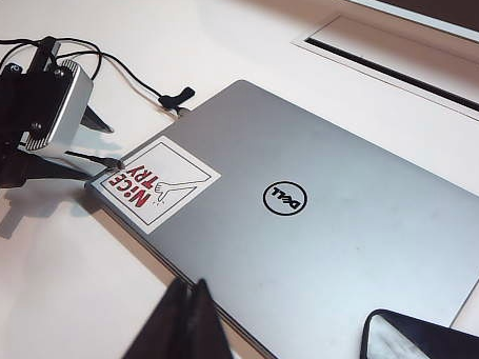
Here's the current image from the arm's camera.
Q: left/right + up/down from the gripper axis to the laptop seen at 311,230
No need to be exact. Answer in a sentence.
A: The gripper should go 7cm right and 22cm down.
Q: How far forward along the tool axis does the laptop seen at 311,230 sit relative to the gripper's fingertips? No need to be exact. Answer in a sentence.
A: It's 24cm.
